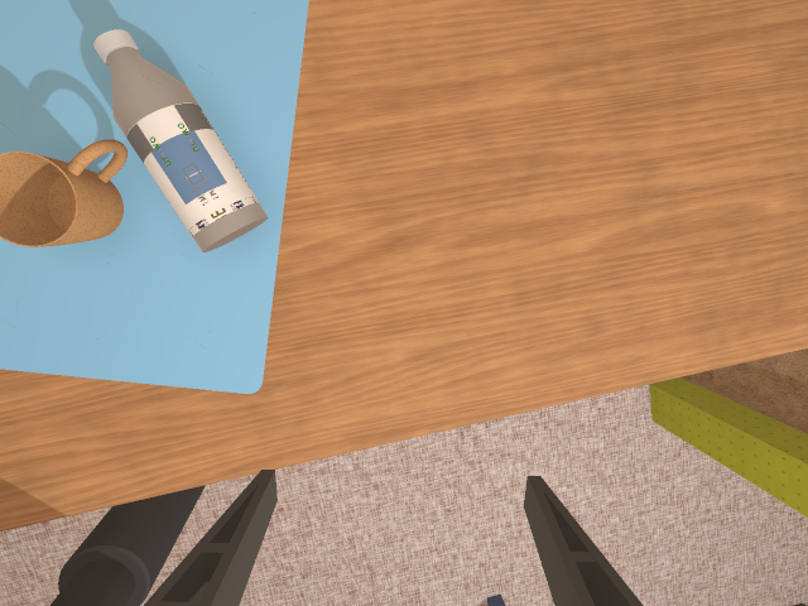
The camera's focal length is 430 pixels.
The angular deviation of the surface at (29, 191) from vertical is 4°.
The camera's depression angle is 77°.
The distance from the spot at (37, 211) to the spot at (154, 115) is 15.3 centimeters.
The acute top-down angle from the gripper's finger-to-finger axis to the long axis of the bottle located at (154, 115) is 60°.
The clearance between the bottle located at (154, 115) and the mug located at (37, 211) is 0.5 centimeters.
